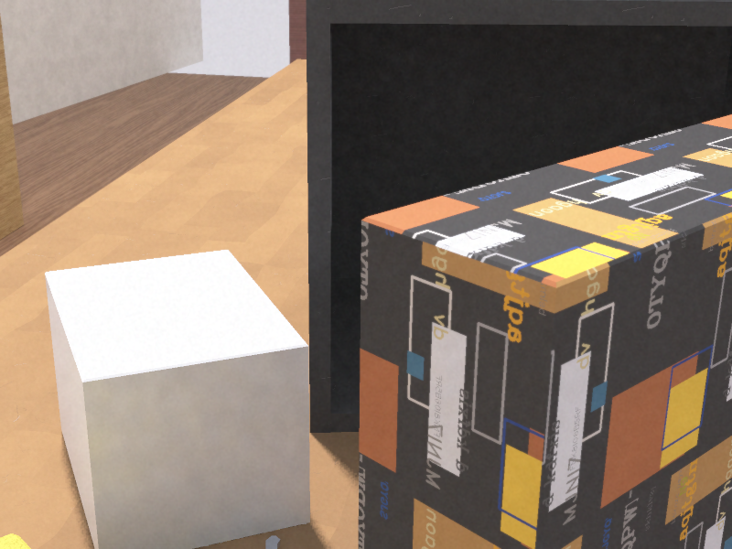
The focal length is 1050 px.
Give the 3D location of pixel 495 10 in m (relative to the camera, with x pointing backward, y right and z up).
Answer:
(-0.474, 0.058, 0.119)

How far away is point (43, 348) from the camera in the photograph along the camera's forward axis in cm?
64.0

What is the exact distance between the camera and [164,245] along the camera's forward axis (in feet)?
2.67

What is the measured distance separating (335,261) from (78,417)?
30.0cm

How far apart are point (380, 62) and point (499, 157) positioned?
0.10 meters

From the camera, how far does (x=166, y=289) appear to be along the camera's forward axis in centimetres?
49.5

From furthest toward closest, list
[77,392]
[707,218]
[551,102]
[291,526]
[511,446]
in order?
1. [551,102]
2. [291,526]
3. [77,392]
4. [707,218]
5. [511,446]

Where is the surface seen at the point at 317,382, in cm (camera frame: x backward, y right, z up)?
(-53.8, -2.5, -5.5)

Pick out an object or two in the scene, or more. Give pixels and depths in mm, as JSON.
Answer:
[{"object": "box", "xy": [180, 402], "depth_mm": 427}]

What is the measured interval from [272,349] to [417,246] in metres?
0.21

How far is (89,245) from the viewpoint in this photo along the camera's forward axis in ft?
2.67

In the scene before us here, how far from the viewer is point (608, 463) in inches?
9.62

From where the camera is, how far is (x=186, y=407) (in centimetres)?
42.9

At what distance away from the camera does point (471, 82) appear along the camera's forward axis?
2.225 ft

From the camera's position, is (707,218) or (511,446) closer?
(511,446)

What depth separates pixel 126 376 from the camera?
41.4cm

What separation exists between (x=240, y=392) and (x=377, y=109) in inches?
11.73

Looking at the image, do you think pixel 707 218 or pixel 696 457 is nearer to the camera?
pixel 707 218
